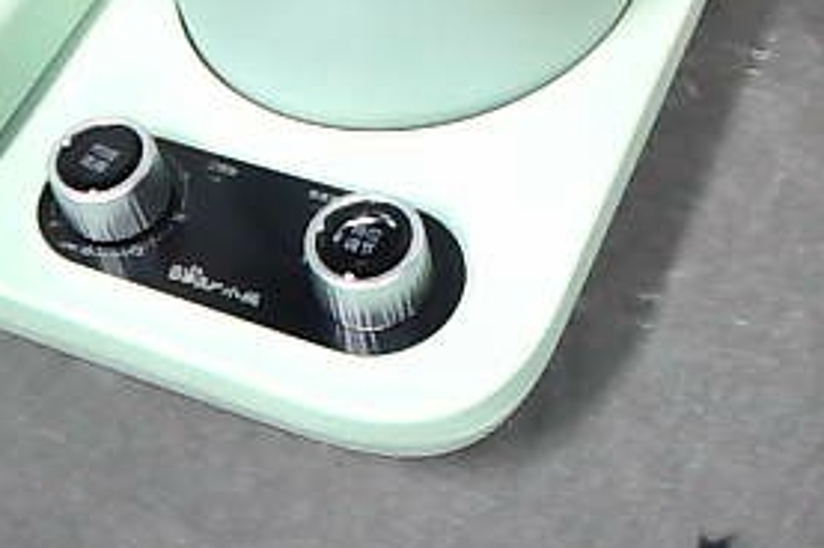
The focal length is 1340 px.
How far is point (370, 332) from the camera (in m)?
0.36
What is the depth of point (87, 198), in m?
0.38
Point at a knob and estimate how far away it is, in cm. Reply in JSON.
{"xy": [367, 248], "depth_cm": 35.9}
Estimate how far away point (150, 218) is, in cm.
39.1
